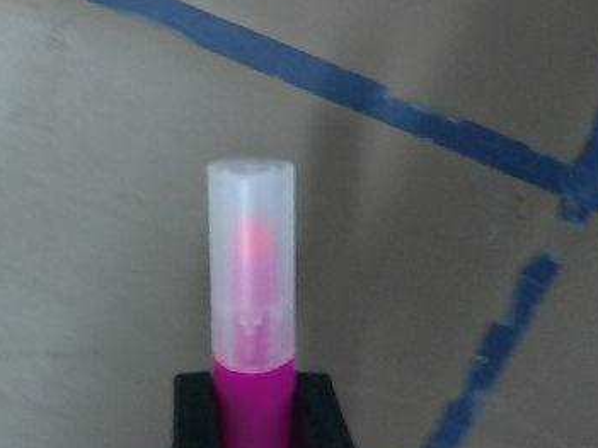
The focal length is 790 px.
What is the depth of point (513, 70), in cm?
22.8
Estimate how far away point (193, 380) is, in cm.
15.0
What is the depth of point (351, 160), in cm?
23.4
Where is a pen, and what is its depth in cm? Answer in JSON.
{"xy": [251, 191], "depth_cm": 13.9}
